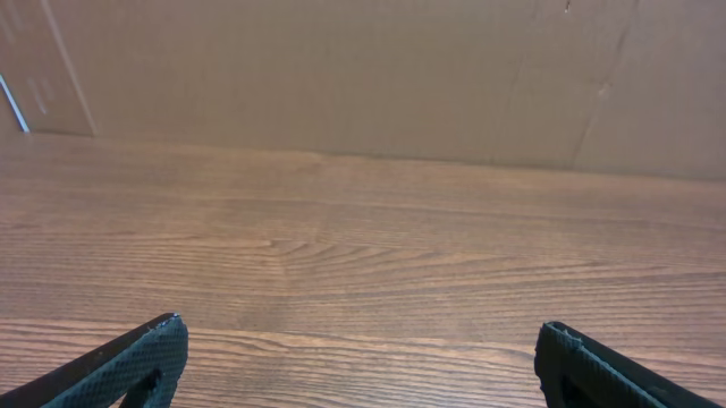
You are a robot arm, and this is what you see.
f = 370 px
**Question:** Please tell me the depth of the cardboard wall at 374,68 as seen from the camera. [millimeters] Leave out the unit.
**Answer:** 549

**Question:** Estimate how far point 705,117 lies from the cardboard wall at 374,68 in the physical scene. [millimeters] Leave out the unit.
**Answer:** 545

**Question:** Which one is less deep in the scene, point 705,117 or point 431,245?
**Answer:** point 431,245

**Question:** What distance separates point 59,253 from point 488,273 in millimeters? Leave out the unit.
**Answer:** 429

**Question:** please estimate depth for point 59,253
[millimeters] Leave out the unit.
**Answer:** 358

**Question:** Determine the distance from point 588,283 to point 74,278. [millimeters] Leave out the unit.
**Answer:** 498

